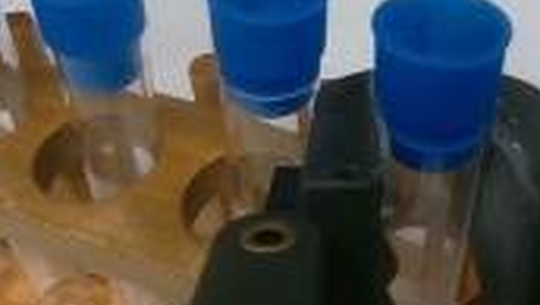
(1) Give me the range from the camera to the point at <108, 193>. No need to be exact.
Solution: 5 inches.
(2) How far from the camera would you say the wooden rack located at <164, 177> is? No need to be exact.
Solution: 5 inches.
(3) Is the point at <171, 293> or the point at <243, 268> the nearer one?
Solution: The point at <243, 268>.
